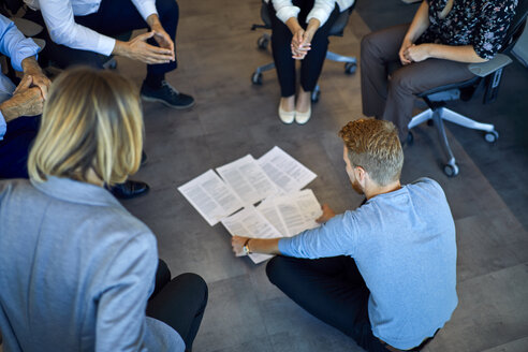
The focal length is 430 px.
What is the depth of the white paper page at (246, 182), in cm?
242.0
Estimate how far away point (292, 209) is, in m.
2.277
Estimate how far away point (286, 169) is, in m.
2.469
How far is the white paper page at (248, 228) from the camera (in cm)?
221.5
